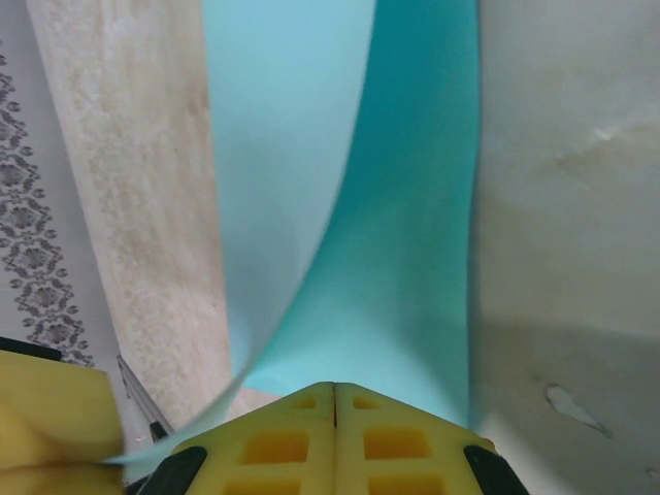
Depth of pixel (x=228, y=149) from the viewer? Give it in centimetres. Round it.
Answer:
16 centimetres.
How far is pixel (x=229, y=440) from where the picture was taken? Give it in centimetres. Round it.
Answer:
7 centimetres.
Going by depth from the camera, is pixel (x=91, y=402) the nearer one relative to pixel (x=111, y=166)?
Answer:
Yes.
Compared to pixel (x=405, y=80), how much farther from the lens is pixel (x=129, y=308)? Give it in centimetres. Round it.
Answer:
36 centimetres.
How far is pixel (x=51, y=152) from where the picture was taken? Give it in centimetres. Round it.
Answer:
56 centimetres.
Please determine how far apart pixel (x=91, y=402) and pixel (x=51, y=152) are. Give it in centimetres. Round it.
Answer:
62 centimetres.
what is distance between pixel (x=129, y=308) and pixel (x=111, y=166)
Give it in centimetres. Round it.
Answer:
18 centimetres.
